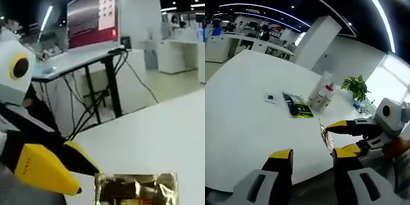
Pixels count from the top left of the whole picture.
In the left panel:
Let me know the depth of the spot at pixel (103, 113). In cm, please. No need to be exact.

222 cm

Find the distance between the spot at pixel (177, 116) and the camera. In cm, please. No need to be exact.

45 cm

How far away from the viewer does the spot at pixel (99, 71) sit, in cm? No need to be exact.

203 cm

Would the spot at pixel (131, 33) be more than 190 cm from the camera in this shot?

Yes

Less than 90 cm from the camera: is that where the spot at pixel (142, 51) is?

No

